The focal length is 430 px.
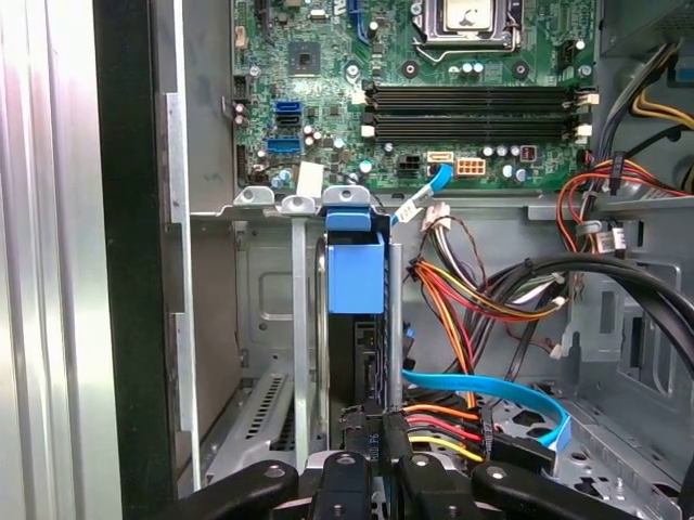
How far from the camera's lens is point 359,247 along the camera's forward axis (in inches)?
6.42

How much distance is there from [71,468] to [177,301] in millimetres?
287

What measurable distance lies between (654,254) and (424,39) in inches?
7.78

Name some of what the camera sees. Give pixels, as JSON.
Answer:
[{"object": "coloured cables", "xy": [455, 428]}]

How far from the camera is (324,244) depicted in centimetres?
16.9

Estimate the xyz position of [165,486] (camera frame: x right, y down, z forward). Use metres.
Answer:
(-0.066, 0.081, 0.155)

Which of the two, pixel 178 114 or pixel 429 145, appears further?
pixel 429 145

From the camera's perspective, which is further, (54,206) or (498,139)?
(54,206)

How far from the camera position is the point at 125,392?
151 mm

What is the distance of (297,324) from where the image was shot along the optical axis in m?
0.170

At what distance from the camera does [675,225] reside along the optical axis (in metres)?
0.222

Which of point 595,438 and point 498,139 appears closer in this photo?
point 595,438

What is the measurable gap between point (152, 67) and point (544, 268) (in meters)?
0.230

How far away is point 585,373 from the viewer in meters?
0.309

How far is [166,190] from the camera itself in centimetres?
15.0

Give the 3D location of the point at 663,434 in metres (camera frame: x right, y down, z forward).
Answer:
(0.175, 0.094, 0.234)

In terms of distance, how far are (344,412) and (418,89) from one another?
220 millimetres

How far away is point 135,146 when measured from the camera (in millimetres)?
144
